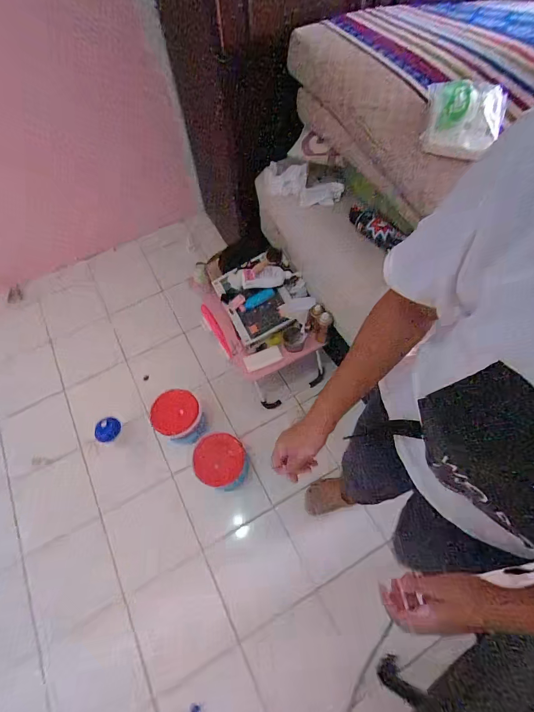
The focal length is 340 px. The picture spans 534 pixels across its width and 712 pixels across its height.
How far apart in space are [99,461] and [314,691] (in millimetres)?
1152

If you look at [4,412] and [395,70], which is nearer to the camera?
[395,70]

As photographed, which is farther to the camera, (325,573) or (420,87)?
(325,573)

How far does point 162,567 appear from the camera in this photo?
1.377 meters

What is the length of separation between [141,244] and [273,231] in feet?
3.802

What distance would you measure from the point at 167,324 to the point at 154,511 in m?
0.888

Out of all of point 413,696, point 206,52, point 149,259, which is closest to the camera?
point 206,52

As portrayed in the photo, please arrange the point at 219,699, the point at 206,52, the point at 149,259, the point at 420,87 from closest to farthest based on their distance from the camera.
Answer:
the point at 206,52
the point at 420,87
the point at 219,699
the point at 149,259

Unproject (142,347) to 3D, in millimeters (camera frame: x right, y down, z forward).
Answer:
(-637, -44, 1736)

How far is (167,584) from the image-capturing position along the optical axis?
53.48 inches

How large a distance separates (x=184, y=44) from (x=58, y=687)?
195.0 cm

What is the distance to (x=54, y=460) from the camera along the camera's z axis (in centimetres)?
160.2

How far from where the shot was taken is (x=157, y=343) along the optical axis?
175.3cm

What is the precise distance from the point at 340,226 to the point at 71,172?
132.1 centimetres

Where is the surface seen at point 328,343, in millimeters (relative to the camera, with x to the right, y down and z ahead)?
(260, -51, 1435)

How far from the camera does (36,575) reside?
1.281 m

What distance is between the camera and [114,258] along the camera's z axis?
2.091 meters

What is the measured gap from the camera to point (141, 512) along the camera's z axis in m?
1.414

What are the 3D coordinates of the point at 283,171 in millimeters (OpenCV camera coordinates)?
(59, -660, 1217)

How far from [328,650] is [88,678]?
85.8cm

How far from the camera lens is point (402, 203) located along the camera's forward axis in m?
0.996

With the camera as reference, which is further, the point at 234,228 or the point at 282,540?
the point at 234,228

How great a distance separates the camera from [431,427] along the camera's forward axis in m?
0.315
